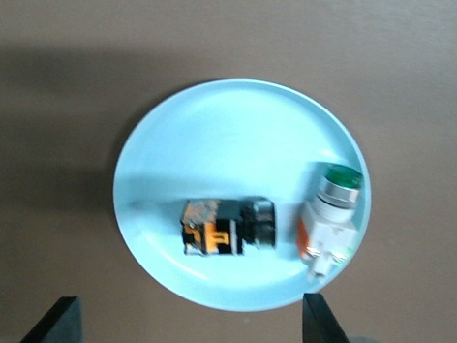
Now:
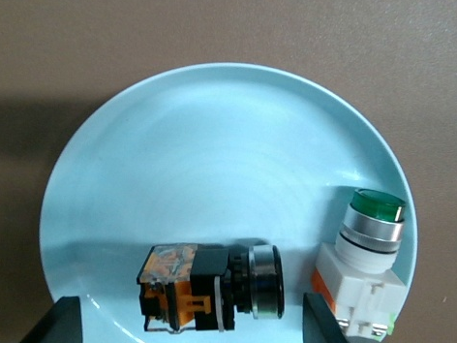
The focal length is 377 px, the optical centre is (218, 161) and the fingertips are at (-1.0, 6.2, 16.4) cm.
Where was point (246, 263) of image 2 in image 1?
[252, 212]
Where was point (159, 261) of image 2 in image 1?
[194, 209]
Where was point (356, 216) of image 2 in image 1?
[328, 184]
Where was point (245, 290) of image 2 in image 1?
[251, 230]
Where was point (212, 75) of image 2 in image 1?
[234, 85]
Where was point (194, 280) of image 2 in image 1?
[218, 222]
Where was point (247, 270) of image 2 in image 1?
[253, 217]
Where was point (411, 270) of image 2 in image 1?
[363, 220]
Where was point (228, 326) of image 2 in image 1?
[239, 252]
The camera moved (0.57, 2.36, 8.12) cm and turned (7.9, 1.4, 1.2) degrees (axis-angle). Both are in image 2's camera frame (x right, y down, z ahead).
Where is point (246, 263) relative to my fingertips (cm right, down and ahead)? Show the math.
Match in image 1: (252, 212)
Lens distortion: small
Without the rotation = (252, 212) rotated by (-7.9, -1.4, -1.2) degrees = (245, 265)
Shift in y = 265 - 263 = 2 px, too small to triangulate
Depth by eye ~ 18.0 cm
Right of the camera = (x - centre x) * depth / focal length = (246 - 218) * 18.0 / 377 = 1.3 cm
Down from the camera = (y - centre y) * depth / focal length = (263 - 161) * 18.0 / 377 = 4.9 cm
Offset = (right, down, depth) - fingertips = (1.3, 4.9, 18.0) - (-1.0, 6.2, 16.4) = (2.3, -1.3, 1.6) cm
Between the fingers? no
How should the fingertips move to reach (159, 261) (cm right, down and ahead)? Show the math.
Match in image 1: (194, 209)
Lens distortion: small
Without the rotation = (194, 209) rotated by (-7.9, -1.4, -1.2) degrees = (186, 264)
Shift in x = 186 - 159 = 27 px
Pixels from centre = 186 - 218 = -32 px
Depth = (focal length * move right - pixels from centre * move ahead) / shift = (377 * 0.57 - (-32) * 8.12) / 27 = (214.89 - (-259.84)) / 27 = 474.73 / 27 = 17.6 cm
Right of the camera = (x - centre x) * depth / focal length = (159 - 218) * 17.6 / 377 = -2.8 cm
Down from the camera = (y - centre y) * depth / focal length = (261 - 161) * 17.6 / 377 = 4.7 cm
Offset = (right, down, depth) - fingertips = (-2.8, 4.7, 17.6) - (-1.0, 6.2, 16.4) = (-1.8, -1.5, 1.2) cm
Between the fingers? maybe
